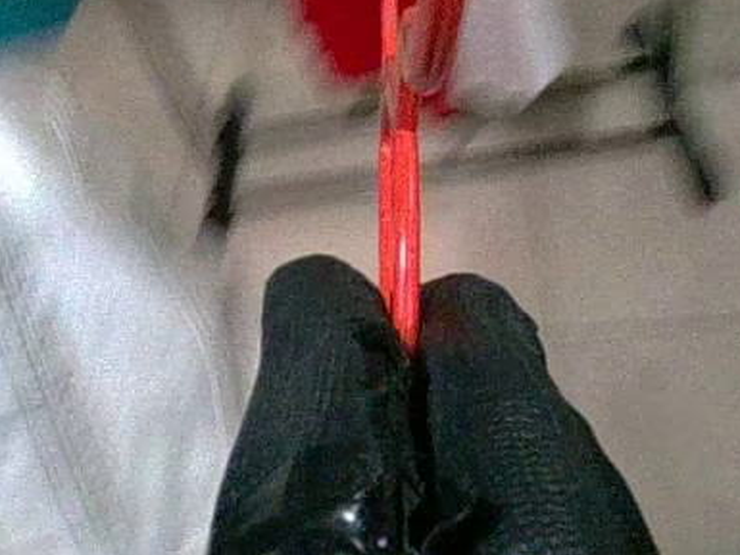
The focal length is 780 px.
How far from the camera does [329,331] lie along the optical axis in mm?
75

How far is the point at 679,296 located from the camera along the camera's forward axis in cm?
90.6

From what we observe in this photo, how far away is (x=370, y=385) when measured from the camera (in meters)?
0.069

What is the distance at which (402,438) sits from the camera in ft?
0.218

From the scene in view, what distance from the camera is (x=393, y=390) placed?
0.070 meters

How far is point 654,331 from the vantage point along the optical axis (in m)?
0.890

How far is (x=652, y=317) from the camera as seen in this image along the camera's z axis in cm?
90.1
